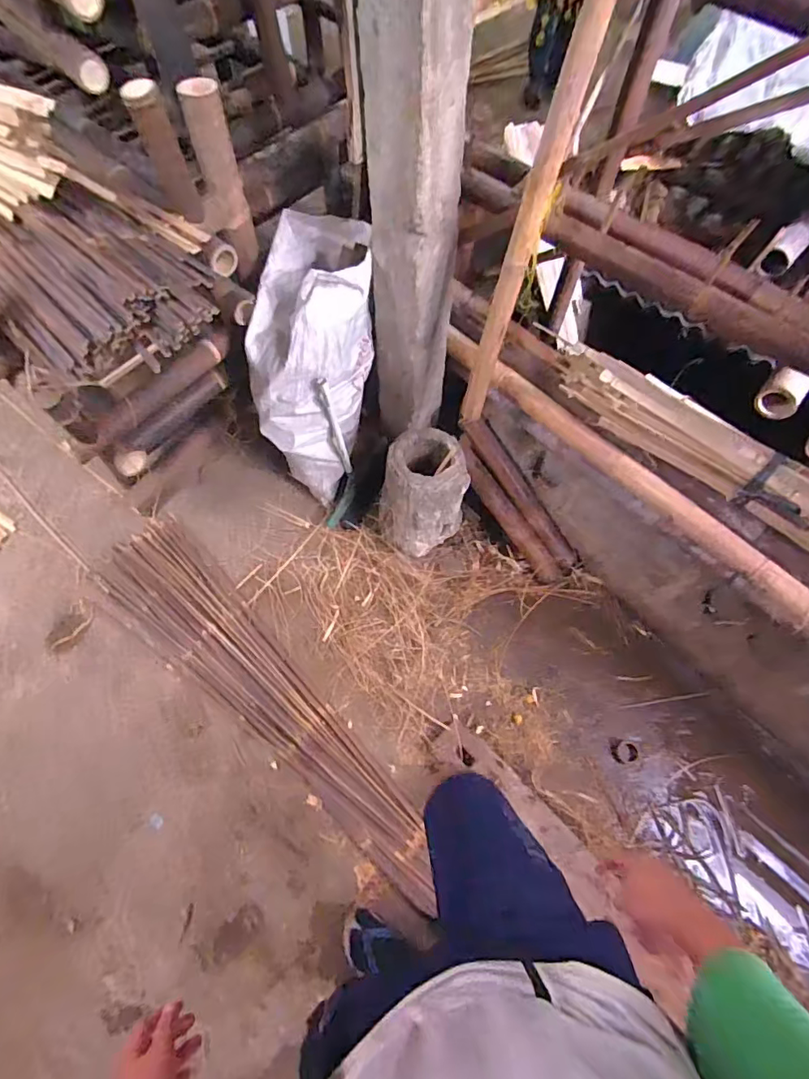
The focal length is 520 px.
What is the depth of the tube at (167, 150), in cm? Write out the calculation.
Edge pixels: (134, 79), (197, 223)
Real size ≈ 33.1 cm
Size in pixels = √((197 - 134)² + (223 - 79)²) = 157 px
Distance = focal length · real size / size in pixels = 520 · 33.1 / 157 = 109.6 cm
